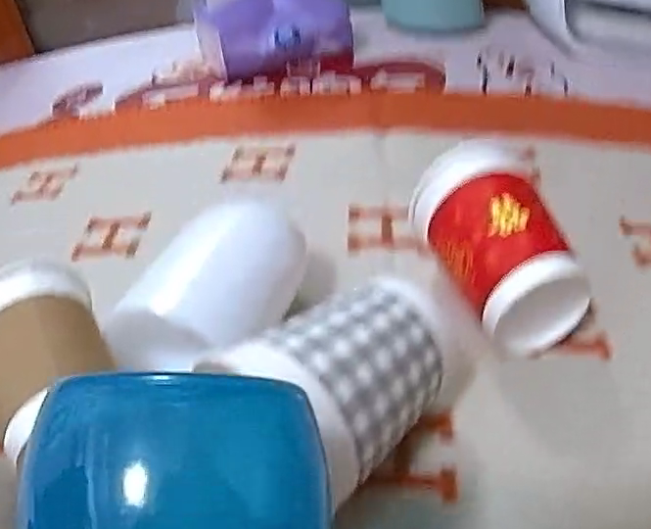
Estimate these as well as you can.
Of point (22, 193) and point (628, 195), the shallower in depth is point (628, 195).
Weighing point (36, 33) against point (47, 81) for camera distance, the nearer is point (47, 81).
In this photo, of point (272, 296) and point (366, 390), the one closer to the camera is point (366, 390).
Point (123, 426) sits 94 mm from the camera.
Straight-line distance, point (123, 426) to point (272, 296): 164 mm.
